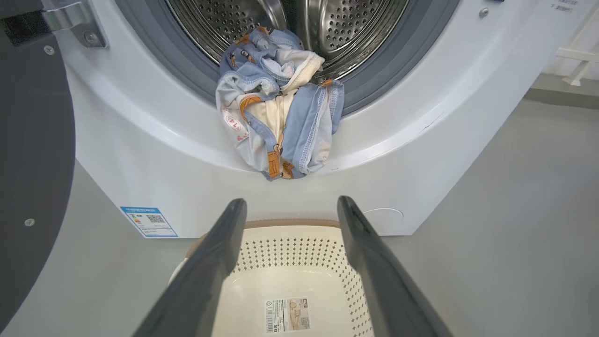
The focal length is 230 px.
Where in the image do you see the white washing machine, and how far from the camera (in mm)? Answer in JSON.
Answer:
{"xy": [141, 159], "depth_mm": 295}

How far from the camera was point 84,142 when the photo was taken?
26.8 cm

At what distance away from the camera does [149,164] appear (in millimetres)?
302

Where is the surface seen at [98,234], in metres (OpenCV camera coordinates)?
(-0.405, 0.146, 0.452)

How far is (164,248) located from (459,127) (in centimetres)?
53.9

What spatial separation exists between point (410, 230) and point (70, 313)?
0.638 metres

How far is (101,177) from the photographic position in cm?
31.3

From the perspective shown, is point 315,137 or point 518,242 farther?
point 518,242

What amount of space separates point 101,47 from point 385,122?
31.7 cm

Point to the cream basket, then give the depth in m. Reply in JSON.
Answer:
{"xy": [294, 248], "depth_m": 0.412}

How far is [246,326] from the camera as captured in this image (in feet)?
1.207

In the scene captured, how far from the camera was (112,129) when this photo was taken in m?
0.259

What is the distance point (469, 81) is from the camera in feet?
0.812

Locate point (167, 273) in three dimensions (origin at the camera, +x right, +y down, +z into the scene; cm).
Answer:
(-24.0, 20.5, 41.7)

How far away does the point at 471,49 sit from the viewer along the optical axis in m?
0.231

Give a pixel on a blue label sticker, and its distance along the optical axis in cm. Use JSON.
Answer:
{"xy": [149, 221], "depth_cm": 39.9}

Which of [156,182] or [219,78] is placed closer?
[219,78]

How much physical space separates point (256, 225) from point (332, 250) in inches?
5.58

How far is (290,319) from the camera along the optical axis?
380mm
